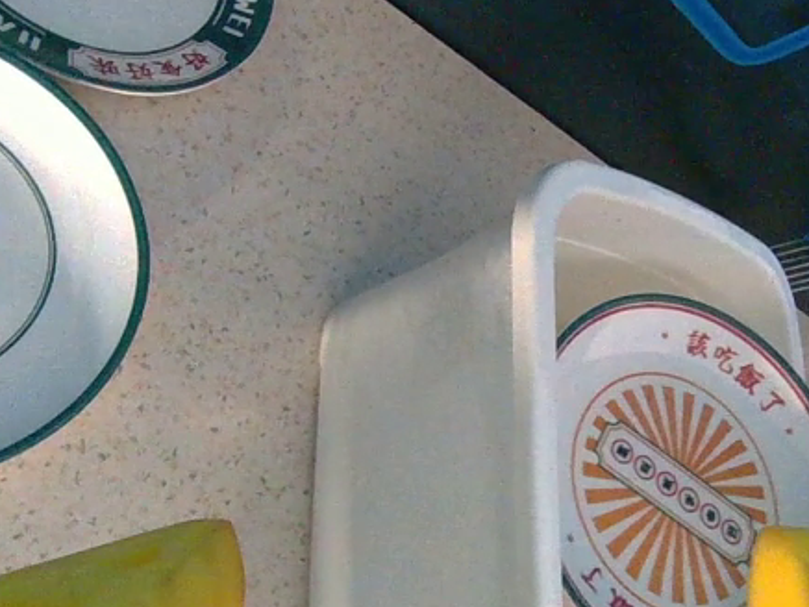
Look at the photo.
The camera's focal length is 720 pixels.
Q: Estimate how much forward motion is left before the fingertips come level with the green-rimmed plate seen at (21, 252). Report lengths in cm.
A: Around 20.5 centimetres.
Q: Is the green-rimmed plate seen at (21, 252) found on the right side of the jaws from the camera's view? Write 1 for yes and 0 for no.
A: 0
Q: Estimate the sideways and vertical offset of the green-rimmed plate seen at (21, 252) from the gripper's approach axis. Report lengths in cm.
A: Left: 19.9 centimetres, then down: 4.6 centimetres.
